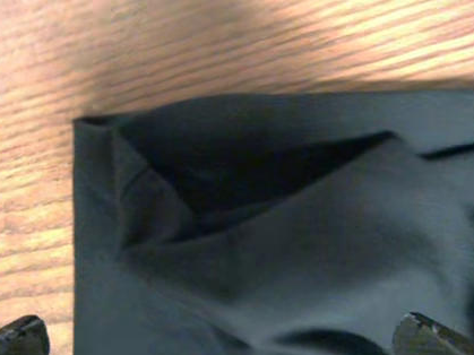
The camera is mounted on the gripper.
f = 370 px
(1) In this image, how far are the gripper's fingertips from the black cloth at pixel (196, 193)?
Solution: The gap is 9.4 centimeters.
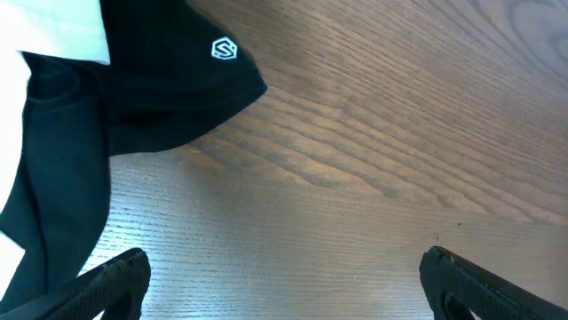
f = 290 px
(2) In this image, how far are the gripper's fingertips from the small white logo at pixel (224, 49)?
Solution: The gap is 15.7 centimeters.
